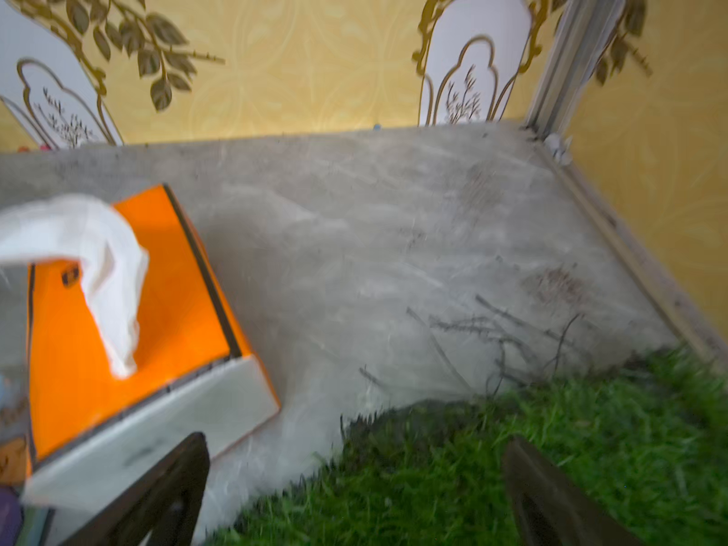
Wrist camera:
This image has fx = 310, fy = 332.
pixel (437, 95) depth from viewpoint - 18.4 in
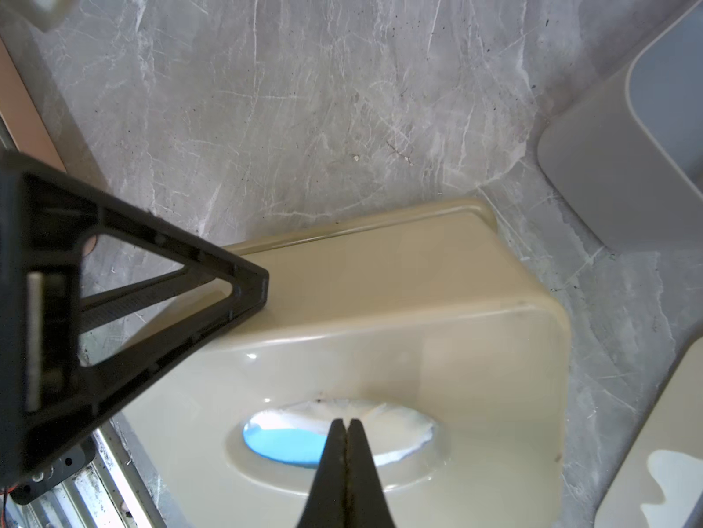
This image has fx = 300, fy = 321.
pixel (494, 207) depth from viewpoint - 9.7 in
